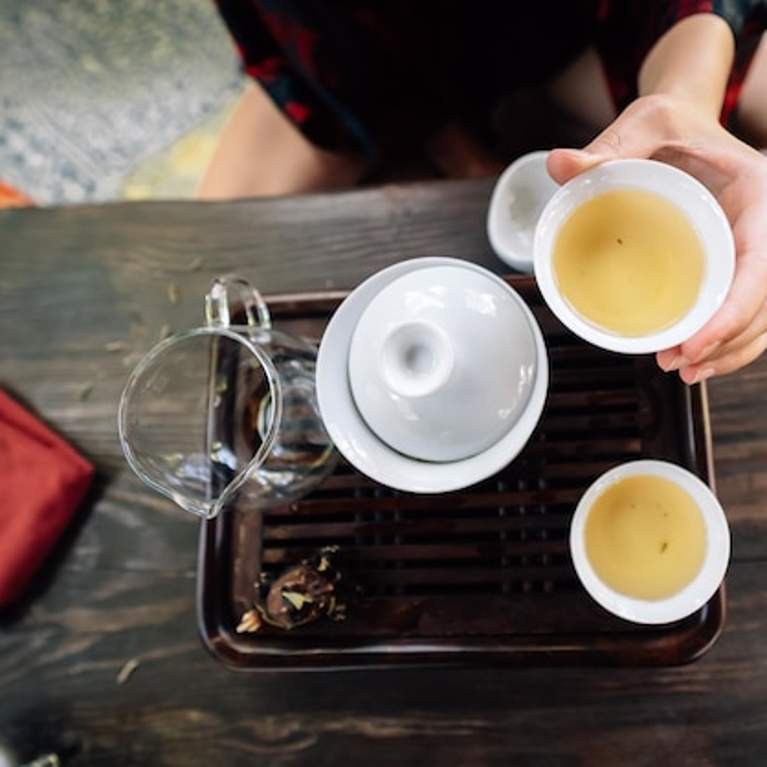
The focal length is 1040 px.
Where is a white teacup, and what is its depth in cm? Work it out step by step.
Pixel: (633, 255)
Edge pixels: (534, 243), (734, 270)
Size in pixels = sqrt((734 - 534)^2 + (270 - 243)^2) = 202 px
Physical size: about 7.9 cm
Distance = focal length * physical size / size in pixels = 1040 * 7.9 / 202 = 40.7 cm
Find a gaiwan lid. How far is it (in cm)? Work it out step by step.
Pixel: (432, 375)
Edge pixels: (373, 479), (490, 272)
Size in pixels = sqrt((490 - 373)^2 + (479 - 272)^2) = 238 px
Physical size: about 9.2 cm
Distance = focal length * physical size / size in pixels = 1040 * 9.2 / 238 = 40.2 cm
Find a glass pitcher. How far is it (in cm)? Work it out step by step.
Pixel: (226, 411)
Edge pixels: (217, 514), (239, 277)
Size in pixels = sqrt((239 - 217)^2 + (514 - 277)^2) = 238 px
Physical size: about 10.3 cm
Distance = focal length * physical size / size in pixels = 1040 * 10.3 / 238 = 45.0 cm
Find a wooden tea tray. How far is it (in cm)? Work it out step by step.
Pixel: (466, 534)
Edge pixels: (199, 619), (709, 457)
Size in pixels = sqrt((709 - 199)^2 + (619 - 457)^2) = 535 px
Physical size: about 23.7 cm
Distance = focal length * physical size / size in pixels = 1040 * 23.7 / 535 = 46.1 cm
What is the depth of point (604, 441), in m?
0.464
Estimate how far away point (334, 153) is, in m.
0.638
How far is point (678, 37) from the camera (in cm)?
47.6
